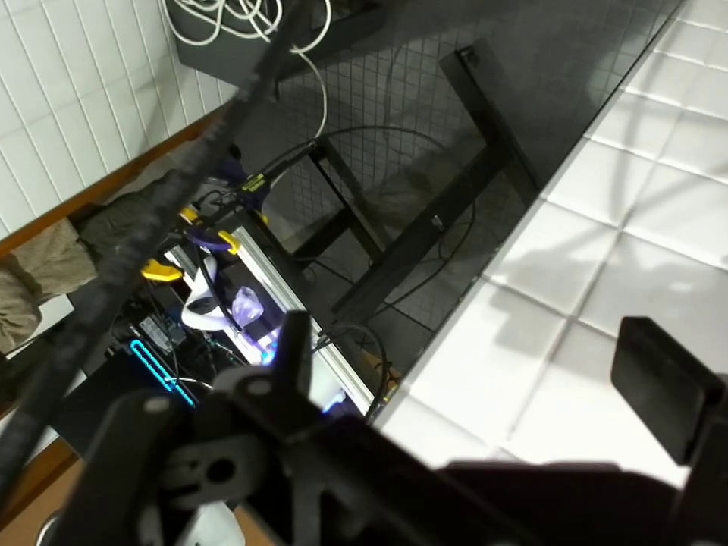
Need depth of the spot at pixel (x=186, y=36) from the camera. The spot at pixel (x=186, y=36) sits 149.2 centimetres from the camera.
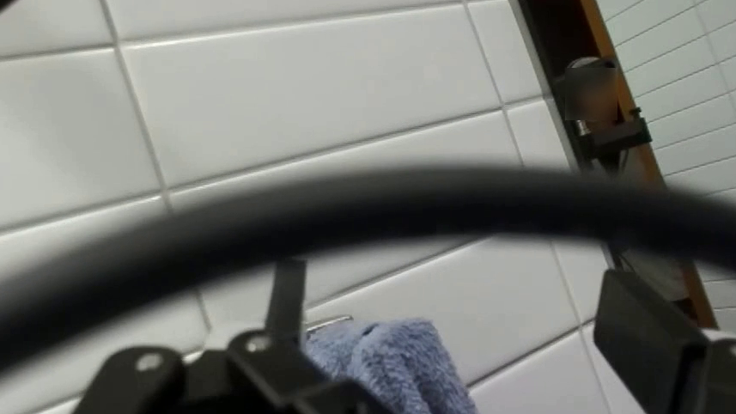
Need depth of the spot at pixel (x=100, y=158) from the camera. The spot at pixel (x=100, y=158) sits 29.1 centimetres from the camera.
